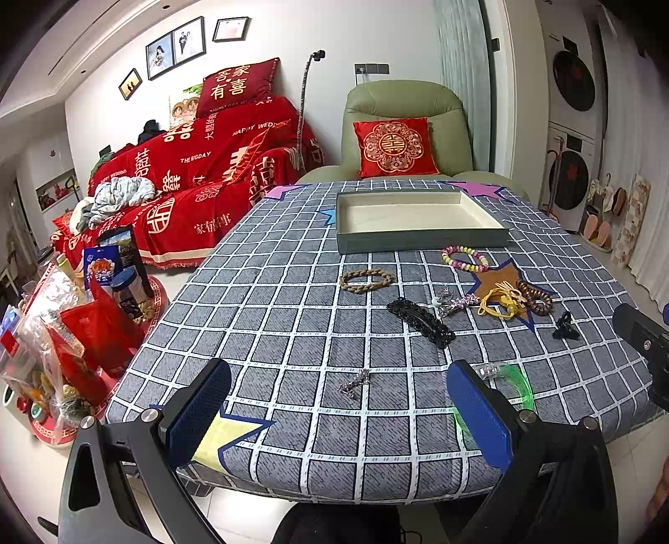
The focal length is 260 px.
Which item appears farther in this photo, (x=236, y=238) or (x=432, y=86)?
(x=432, y=86)

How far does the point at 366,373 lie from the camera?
0.734 feet

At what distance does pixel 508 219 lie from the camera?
1.506ft

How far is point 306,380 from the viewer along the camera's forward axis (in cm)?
22.3

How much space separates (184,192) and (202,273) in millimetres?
1351

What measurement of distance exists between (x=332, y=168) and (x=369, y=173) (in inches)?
7.93

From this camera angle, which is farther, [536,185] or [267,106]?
[267,106]

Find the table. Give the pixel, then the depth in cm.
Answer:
(267, 318), 29.4 cm

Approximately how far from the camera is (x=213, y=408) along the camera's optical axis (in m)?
0.084

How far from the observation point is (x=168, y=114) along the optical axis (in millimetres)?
1554

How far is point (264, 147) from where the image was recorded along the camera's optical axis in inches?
44.52

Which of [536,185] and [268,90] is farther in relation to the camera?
[268,90]

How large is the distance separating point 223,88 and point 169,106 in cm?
66.5

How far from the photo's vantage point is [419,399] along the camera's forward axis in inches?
7.69

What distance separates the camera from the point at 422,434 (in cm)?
16.9

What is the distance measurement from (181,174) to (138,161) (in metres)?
0.572

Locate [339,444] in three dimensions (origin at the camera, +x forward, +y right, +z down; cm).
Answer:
(17.0, 0.2, 12.0)

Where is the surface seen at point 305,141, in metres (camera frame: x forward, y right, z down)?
(1.537, -0.217, -0.979)
